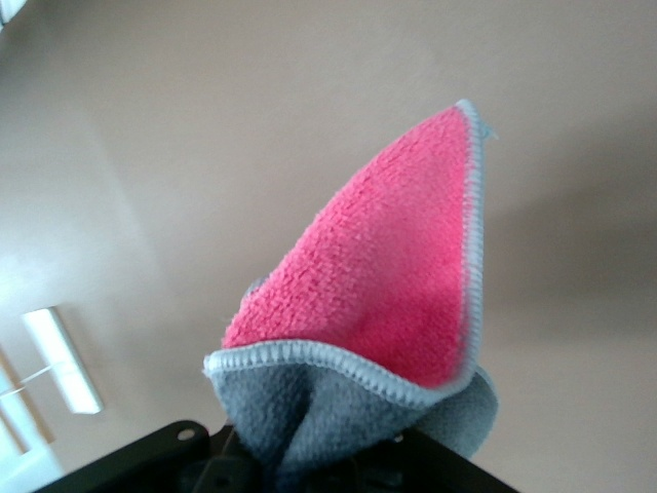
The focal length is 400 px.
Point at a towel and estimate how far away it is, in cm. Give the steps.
Pixel: (350, 348)
Edge pixels: (242, 300), (481, 293)
Apparent size = √((481 - 242)² + (300 - 293)²) = 239 px
True size ≈ 6.9 cm
Depth = focal length · true size / apparent size = 400 · 6.9 / 239 = 11.5 cm
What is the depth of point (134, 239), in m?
0.589
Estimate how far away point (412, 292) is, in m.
0.120
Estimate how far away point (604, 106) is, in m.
0.285
